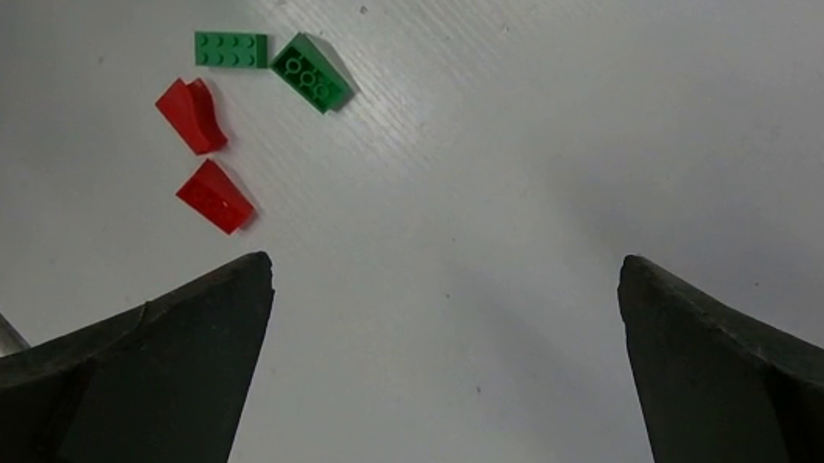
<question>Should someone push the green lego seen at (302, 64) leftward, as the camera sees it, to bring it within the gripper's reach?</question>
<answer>no</answer>
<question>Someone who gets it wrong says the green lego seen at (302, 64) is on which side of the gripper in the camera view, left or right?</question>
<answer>right</answer>
